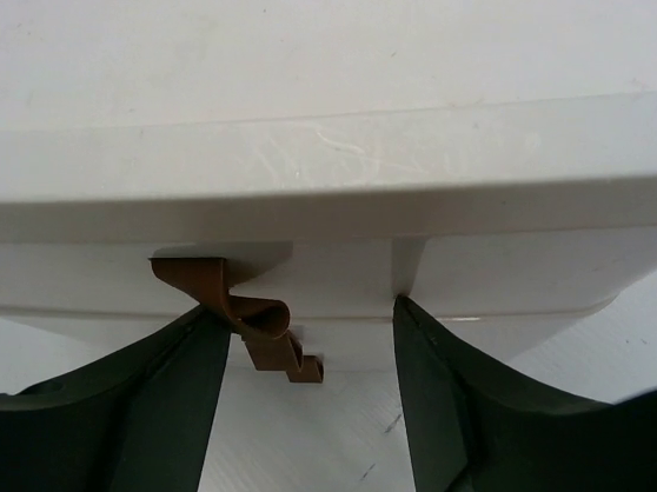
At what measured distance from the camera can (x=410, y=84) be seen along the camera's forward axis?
3.86 inches

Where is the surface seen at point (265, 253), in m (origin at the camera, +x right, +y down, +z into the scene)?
(-0.016, 0.002, 0.117)

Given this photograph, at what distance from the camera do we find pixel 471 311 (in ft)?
0.534

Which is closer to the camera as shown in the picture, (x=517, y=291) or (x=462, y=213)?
(x=462, y=213)

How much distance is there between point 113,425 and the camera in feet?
0.226

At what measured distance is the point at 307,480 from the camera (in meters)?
0.284

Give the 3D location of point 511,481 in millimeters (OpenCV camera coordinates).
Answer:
(24, 31, 58)

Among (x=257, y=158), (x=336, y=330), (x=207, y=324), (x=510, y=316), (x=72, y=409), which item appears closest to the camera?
(x=72, y=409)

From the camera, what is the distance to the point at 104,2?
0.116m

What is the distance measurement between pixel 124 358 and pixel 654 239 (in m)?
0.120

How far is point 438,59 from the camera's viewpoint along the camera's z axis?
0.100 m

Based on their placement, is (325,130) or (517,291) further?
(517,291)

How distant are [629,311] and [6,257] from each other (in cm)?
33.9

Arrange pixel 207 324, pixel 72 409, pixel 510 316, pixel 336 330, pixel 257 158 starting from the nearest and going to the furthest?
pixel 72 409, pixel 257 158, pixel 207 324, pixel 510 316, pixel 336 330

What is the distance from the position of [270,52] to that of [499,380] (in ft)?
0.277

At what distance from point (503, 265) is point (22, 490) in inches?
4.33

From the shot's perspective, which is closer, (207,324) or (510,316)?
(207,324)

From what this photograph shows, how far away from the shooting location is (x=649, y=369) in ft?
0.935

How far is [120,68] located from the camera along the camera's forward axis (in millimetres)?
108

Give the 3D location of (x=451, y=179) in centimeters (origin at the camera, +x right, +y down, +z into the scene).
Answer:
(2.2, -1.2, 8.2)

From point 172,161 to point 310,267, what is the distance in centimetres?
5.1

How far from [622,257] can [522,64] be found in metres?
0.057

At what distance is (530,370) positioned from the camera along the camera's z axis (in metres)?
0.294
